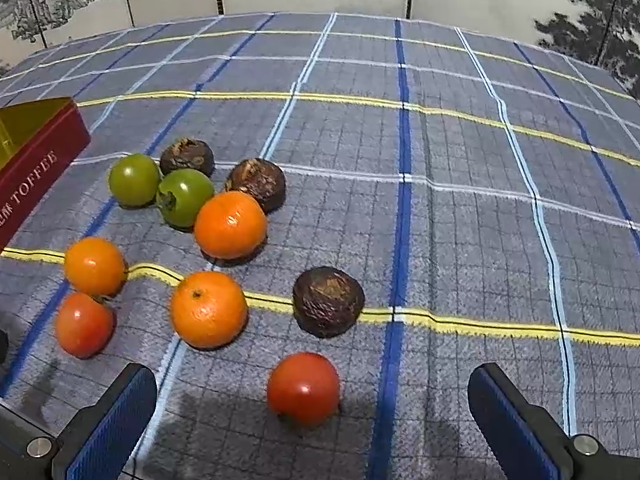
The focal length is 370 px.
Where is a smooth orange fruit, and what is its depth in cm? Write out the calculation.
Location: (209, 307)
Edges: (195, 272), (220, 346)
Apparent span = √((220 - 195)² + (346 - 272)²) = 78 px
Actual span ≈ 3.7 cm
Distance = focal length · actual span / apparent span = 370 · 3.7 / 78 = 17.6 cm
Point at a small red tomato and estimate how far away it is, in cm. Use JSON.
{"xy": [81, 324], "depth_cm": 15.9}
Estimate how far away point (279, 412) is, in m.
0.141
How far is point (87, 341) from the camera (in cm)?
16.1
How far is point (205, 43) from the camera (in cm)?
45.8
